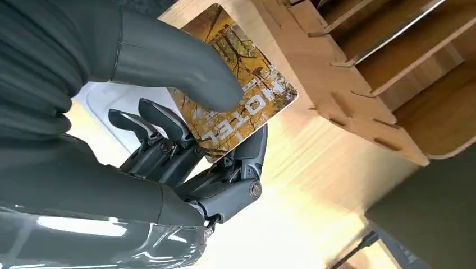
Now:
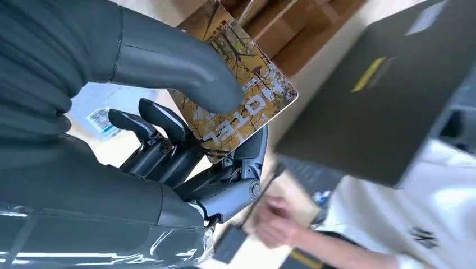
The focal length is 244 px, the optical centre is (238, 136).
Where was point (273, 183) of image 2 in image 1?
[359, 253]
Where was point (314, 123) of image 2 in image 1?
[442, 194]
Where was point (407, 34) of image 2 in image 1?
out of view
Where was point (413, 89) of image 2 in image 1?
out of view
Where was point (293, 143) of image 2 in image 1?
[401, 213]
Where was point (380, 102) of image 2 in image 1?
out of view
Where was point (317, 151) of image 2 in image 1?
[445, 247]
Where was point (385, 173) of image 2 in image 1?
out of view
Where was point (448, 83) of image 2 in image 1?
out of view
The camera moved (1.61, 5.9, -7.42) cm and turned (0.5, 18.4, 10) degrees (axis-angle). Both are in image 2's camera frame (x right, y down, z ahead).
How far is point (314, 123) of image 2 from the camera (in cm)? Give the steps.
Match in image 1: (442, 194)
Lens distortion: small
With the camera's turn undone = (442, 194) rotated by (-0.5, -18.4, -10) degrees = (340, 162)
Disparity in y = 162 − 123 = 39 px
Pixels from centre = 162 − 136 = 26 px
Depth = (focal length × move down − pixels from centre × move ahead) ÷ disparity = (244 × 5.9 − 26 × (-7.42)) ÷ 39 = (1439.6 − (-192.92)) ÷ 39 = 1632.52 ÷ 39 = 41.9 cm
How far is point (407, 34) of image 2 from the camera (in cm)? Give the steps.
Match in image 1: out of view, so can't triangulate
Depth ≈ 39.6 cm
